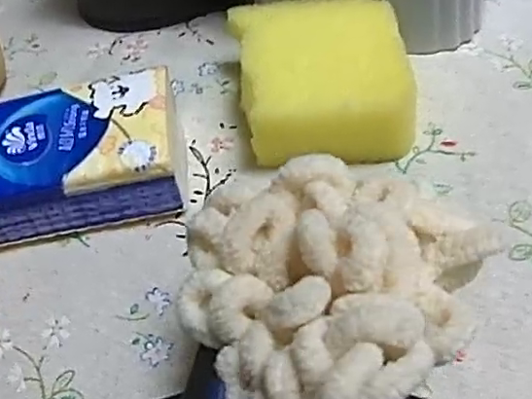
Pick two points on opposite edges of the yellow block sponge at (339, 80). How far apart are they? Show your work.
Actual size ~ 5.5 cm
Edge pixels: (241, 92), (412, 72)
Apparent size = sqrt((412 - 241)**2 + (92 - 72)**2) = 172 px
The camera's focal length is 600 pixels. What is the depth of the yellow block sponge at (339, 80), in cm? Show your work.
Depth = focal length * actual size / apparent size = 600 * 5.5 / 172 = 19.2 cm
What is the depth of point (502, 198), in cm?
18.0
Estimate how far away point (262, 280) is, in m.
0.10
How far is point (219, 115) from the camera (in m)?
0.22
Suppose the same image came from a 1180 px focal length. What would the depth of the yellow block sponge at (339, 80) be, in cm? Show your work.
Depth = focal length * actual size / apparent size = 1180 * 5.5 / 172 = 37.7 cm
